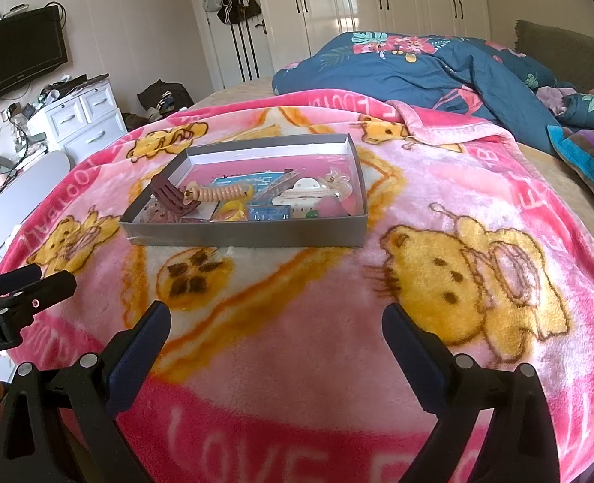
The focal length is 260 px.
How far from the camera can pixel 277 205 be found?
0.289 meters

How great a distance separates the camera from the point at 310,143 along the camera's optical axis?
422 millimetres

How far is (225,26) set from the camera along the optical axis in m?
2.345

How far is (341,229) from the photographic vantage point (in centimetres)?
25.4

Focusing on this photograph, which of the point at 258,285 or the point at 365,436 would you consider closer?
the point at 365,436

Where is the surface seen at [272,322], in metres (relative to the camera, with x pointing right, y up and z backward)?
(-0.019, -0.065, -0.204)

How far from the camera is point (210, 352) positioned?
18.5 cm

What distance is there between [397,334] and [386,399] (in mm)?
88

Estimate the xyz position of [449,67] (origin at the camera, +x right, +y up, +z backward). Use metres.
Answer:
(0.378, 0.409, -0.450)

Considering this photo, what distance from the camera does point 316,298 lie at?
22.1cm

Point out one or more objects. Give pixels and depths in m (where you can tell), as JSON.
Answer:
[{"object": "rumpled navy floral duvet", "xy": [428, 66], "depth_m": 0.463}, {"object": "black wall-mounted flat television", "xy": [13, 54]}, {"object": "pink fleece teddy-bear blanket", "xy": [471, 294], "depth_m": 0.194}]

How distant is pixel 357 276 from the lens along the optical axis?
23.6 cm

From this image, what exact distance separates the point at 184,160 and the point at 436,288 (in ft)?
1.468

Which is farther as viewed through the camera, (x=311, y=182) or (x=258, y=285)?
(x=311, y=182)

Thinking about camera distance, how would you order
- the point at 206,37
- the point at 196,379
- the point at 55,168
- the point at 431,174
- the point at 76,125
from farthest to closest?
the point at 206,37 > the point at 76,125 > the point at 55,168 > the point at 431,174 > the point at 196,379

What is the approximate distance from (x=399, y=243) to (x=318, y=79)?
1.754 ft

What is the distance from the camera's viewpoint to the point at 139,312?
21.9 centimetres

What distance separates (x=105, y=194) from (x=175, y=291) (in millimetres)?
360
